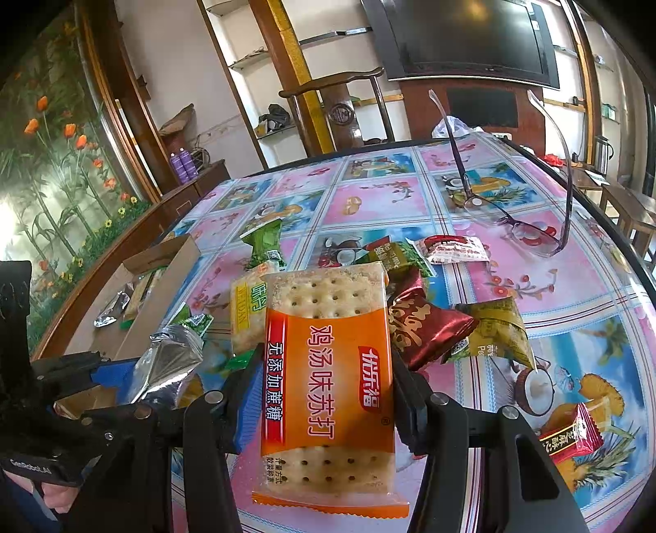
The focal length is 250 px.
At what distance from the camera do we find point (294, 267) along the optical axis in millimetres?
252

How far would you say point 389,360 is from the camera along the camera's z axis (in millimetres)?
94

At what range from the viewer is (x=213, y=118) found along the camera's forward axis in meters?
1.339

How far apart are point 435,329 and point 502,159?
1.149 ft

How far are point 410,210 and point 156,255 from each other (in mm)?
399

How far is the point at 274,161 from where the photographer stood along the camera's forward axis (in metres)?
1.441

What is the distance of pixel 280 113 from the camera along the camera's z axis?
4.051ft

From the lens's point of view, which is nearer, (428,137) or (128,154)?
(128,154)

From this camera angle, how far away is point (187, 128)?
1.377m

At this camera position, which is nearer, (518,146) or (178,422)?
(178,422)

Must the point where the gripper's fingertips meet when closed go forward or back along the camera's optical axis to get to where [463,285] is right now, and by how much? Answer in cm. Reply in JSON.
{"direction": "forward", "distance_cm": 4.6}

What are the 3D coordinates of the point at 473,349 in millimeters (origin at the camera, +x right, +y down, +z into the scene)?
(88, 39, 125)

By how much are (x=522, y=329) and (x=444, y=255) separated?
9.3 centimetres

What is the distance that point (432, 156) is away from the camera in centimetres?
39.4

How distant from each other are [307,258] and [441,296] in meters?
0.139

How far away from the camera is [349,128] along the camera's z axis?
930mm

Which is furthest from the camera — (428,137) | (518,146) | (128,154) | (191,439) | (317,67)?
(428,137)

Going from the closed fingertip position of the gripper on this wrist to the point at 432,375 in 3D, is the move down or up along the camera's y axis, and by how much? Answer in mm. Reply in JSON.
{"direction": "down", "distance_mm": 19}

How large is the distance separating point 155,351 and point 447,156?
1.599 feet

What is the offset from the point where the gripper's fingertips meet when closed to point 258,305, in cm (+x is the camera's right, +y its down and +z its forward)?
(-5.4, -1.9, 6.6)

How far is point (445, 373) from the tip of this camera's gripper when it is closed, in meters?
0.074

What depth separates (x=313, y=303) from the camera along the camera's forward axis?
0.361ft

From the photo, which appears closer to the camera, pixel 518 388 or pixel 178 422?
pixel 178 422

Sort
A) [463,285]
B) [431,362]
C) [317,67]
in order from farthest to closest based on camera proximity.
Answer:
[317,67] > [463,285] > [431,362]

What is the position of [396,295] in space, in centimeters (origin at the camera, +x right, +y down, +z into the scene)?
(4.5, 0.8, 15.1)

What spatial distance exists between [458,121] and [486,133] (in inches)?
40.86

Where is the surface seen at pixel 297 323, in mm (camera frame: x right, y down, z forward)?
(-12, 17, 106)
